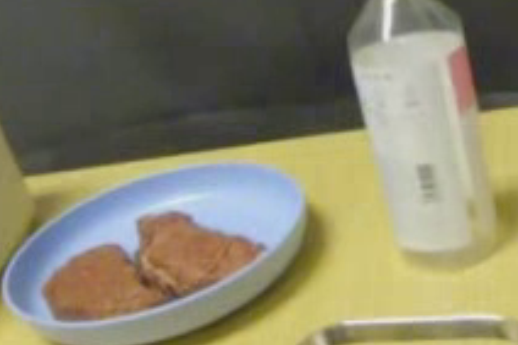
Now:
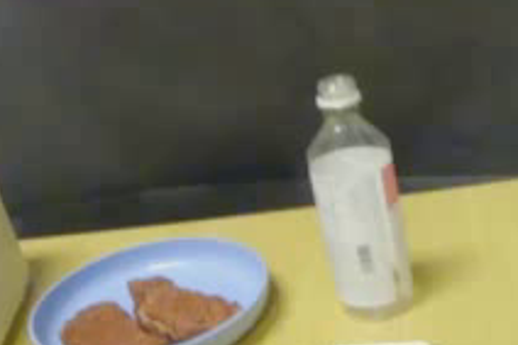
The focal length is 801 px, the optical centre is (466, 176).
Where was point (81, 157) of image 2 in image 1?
[119, 80]
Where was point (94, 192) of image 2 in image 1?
[132, 119]
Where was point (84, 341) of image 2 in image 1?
[69, 296]
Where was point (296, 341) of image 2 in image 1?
[334, 298]
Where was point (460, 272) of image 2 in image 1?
out of view
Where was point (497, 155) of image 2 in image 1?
out of view
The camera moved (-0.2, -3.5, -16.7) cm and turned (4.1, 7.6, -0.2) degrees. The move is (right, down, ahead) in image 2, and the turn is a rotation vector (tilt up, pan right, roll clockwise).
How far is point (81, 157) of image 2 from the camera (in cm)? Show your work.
Match in image 1: (119, 80)
Lens distortion: too large to triangulate
Depth ≈ 90.7 cm
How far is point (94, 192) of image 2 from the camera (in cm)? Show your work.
Match in image 1: (132, 119)
Lens distortion: too large to triangulate
Depth ≈ 92.6 cm
